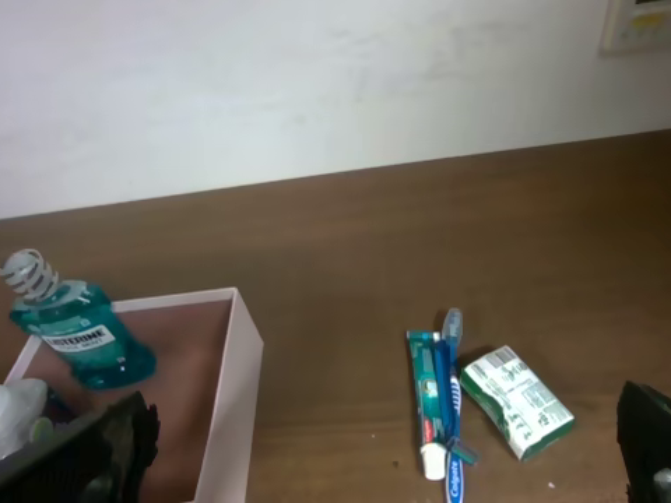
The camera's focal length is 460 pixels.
- Someone behind the camera has a finger on the blue mouthwash bottle near (60, 312). Should I tell them to slide it left or right to reach the toothpaste tube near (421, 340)?
= right
- Scanning the photo from the right edge inward, does the toothpaste tube show up earlier than the blue mouthwash bottle near (60, 312)?
= yes
